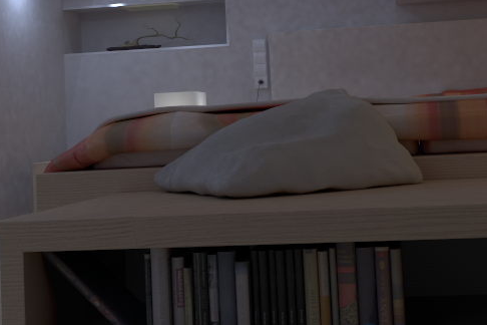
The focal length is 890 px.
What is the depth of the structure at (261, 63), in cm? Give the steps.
Opposite edges: (259, 39), (261, 89)
Real span ≈ 29.5 cm
Span in pixels = sqrt((261 - 259)^2 + (89 - 39)^2) = 50 px
Depth = focal length * real span / span in pixels = 890 * 29.5 / 50 = 525.1 cm
